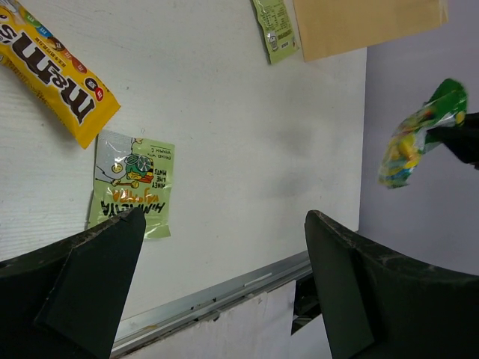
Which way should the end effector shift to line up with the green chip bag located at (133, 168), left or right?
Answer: left
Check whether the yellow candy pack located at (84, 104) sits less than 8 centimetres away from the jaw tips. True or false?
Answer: false
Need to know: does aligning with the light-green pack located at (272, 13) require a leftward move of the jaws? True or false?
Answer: false
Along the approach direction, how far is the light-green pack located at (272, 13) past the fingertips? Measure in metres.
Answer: about 0.404 metres
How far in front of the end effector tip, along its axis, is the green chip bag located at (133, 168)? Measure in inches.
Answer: about 4.7 inches
